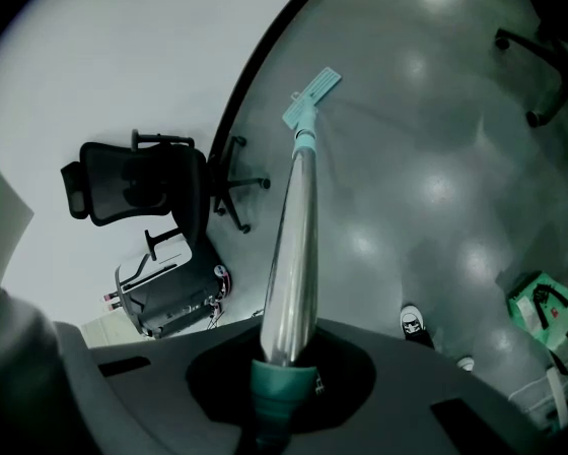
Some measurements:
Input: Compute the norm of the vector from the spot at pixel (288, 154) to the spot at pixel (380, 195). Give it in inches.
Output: Approximately 20.3in.
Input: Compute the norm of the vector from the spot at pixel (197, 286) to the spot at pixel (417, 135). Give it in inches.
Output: Approximately 72.2in.
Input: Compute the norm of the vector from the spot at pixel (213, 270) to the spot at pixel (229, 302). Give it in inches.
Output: Approximately 21.5in.
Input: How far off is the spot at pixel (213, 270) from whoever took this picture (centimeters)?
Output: Approximately 145.9cm.
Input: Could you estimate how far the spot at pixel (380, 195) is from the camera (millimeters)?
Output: Approximately 560mm.
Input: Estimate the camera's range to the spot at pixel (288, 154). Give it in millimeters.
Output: Approximately 802mm.
